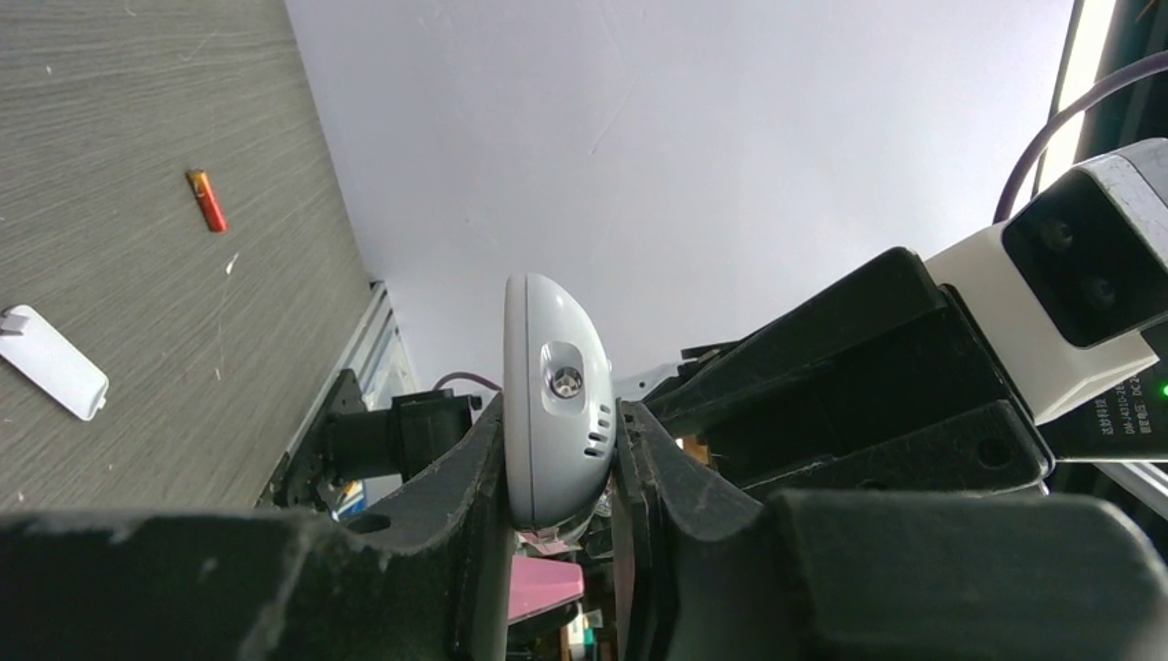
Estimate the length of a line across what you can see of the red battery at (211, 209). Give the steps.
Physical span ≈ 4.4 cm
Endpoints: (195, 170), (221, 232)
Span in the image = √((221 - 195)² + (232 - 170)²) = 67 px
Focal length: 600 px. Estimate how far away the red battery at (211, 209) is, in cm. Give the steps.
Distance = focal length × physical span / span in the image = 600 × 4.4 / 67 = 39.4 cm
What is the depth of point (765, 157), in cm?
77.8
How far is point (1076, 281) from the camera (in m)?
0.159
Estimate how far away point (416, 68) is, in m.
0.687
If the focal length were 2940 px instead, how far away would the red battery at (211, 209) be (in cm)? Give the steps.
Distance = focal length × physical span / span in the image = 2940 × 4.4 / 67 = 193.1 cm
